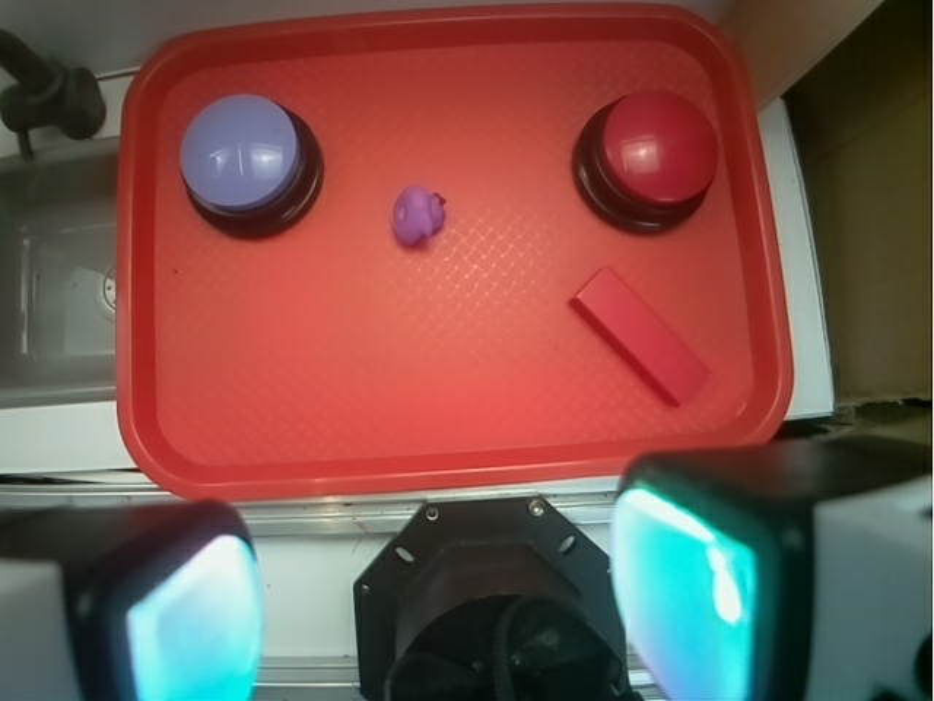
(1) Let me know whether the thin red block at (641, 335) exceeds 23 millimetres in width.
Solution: yes
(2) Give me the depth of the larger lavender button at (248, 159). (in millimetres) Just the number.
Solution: 258
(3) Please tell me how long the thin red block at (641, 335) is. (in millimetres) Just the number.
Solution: 92
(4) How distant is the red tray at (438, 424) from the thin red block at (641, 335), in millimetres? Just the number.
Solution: 131
